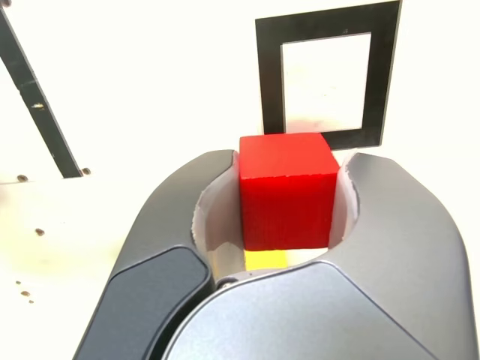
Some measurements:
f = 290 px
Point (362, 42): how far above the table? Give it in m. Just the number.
0.000
